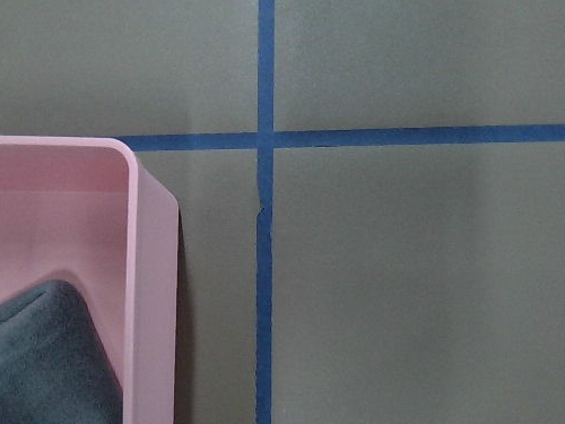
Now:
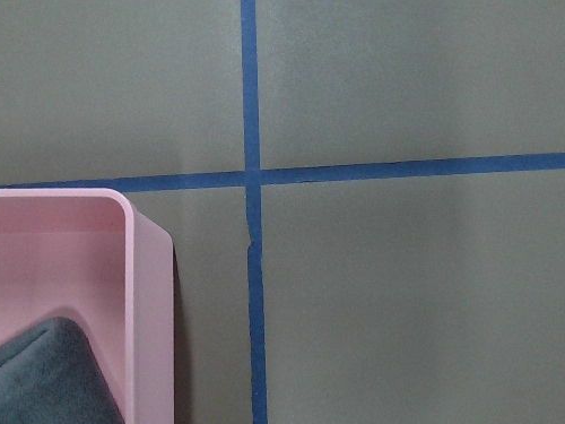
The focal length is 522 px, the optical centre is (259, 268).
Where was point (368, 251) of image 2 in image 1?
[385, 222]
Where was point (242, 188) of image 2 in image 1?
[254, 150]
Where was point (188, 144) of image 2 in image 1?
[197, 102]
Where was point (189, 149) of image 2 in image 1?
[198, 108]
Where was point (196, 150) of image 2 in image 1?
[206, 109]
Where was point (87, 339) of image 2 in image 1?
[86, 305]
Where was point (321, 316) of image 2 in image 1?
[332, 288]
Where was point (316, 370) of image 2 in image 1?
[325, 345]
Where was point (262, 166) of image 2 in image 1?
[276, 128]
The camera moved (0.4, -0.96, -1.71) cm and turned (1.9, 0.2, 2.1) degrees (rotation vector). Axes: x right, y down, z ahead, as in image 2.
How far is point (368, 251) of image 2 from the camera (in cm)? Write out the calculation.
In image 1: (385, 222)
Lens distortion: small
Corrected for the turn = (385, 222) rotated by (-1.9, -0.2, -2.1) degrees = (381, 235)
Disparity in y = 235 − 251 = -16 px
Pixels from centre = 235 − 268 = -33 px
Depth = (focal length × move down − pixels from centre × move ahead) / disparity = (522 × (-0.96) − (-33) × (-1.71)) / (-16) = (-501.12 − 56.43) / (-16) = -557.55 / (-16) = 34.8 cm
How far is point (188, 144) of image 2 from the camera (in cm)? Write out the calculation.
In image 1: (197, 102)
Lens distortion: small
Corrected for the turn = (197, 102) rotated by (-1.9, -0.2, -2.1) degrees = (190, 123)
Disparity in y = 123 − 144 = -21 px
Pixels from centre = 123 − 268 = -145 px
Depth = (focal length × move down − pixels from centre × move ahead) / disparity = (522 × (-0.96) − (-145) × (-1.71)) / (-21) = (-501.12 − 247.95) / (-21) = -749.07 / (-21) = 35.7 cm
